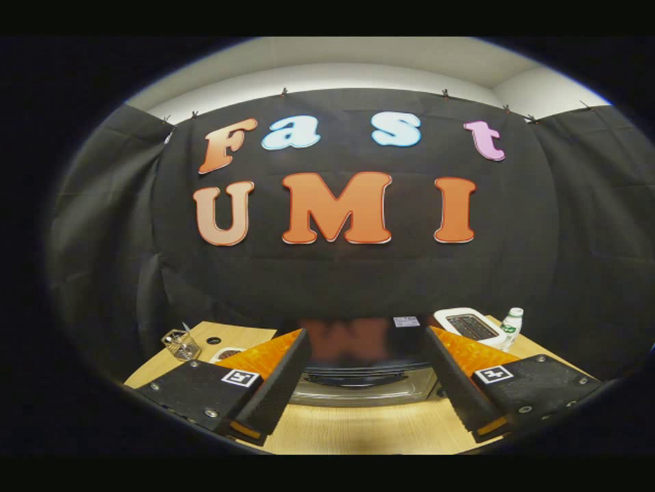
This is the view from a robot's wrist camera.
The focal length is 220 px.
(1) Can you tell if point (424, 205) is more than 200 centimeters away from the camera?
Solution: No.
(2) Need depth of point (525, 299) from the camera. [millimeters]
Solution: 692 millimeters.
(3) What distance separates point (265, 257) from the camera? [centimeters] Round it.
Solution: 84 centimeters.
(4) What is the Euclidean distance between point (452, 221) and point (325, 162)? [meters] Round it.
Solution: 0.54 meters.
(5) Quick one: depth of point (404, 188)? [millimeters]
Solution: 752 millimeters.
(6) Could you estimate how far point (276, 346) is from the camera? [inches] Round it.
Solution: 5 inches.
